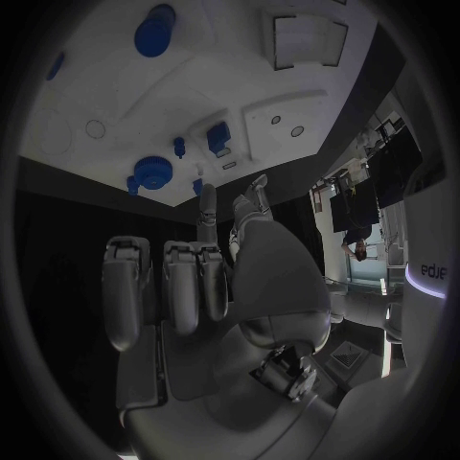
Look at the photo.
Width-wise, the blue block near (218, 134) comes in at 29 mm.
